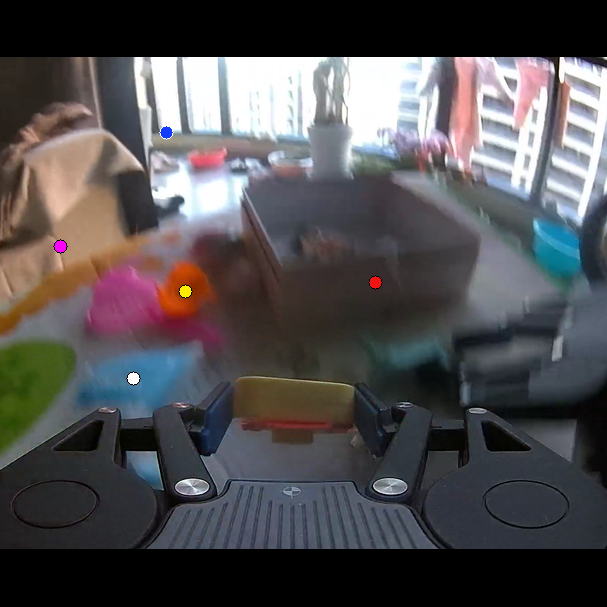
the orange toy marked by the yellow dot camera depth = 28.3 cm.
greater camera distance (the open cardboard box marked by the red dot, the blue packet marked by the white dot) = The open cardboard box.
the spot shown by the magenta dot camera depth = 68.5 cm.
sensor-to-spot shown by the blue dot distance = 327.2 cm.
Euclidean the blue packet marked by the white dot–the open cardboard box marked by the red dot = 19.3 cm.
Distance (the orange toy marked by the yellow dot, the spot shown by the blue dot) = 385.5 cm.
